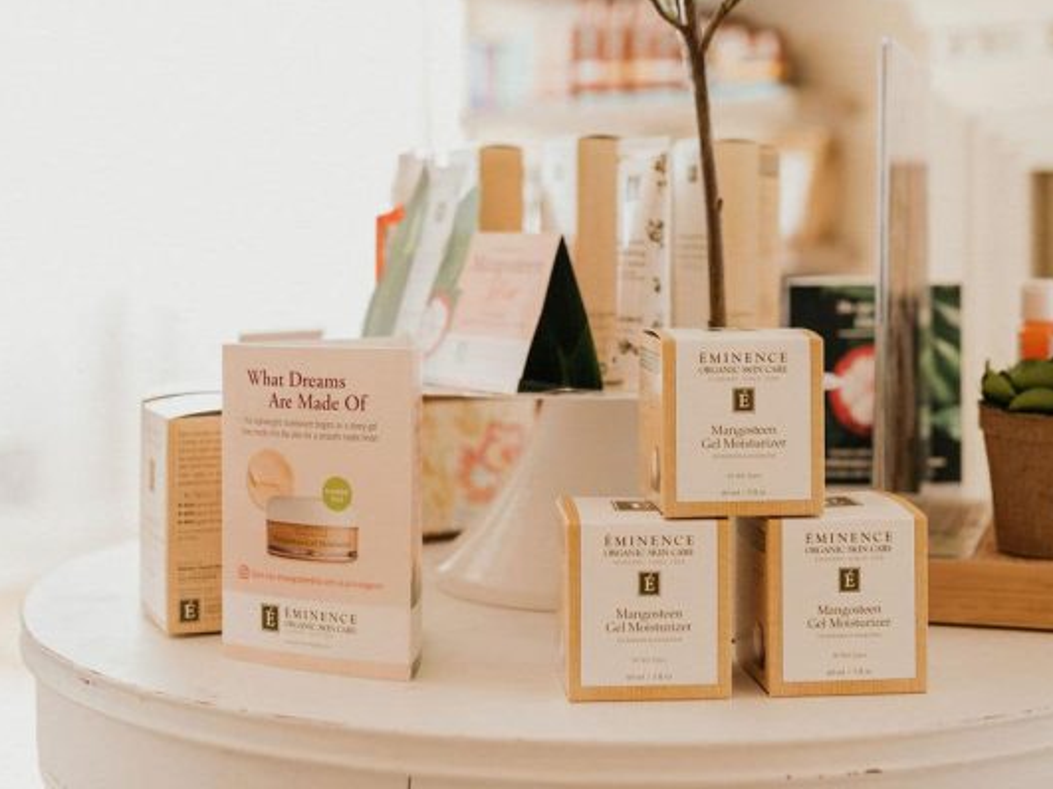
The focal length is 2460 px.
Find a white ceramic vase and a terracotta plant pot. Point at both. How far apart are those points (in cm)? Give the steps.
White ceramic vase: pixel (532, 494), depth ≈ 126.4 cm
Terracotta plant pot: pixel (1052, 480), depth ≈ 118.2 cm
Gap in the image plane ≈ 25.2 cm
Depth gap = 126.4 − 118.2 = 8.2 cm
Distance = √(gap in the image plane² + depth gap²) = √(25.2² + 8.2²) = 26.5 cm
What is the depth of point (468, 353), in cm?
122.1
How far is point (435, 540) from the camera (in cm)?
140.2
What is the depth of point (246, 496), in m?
1.118
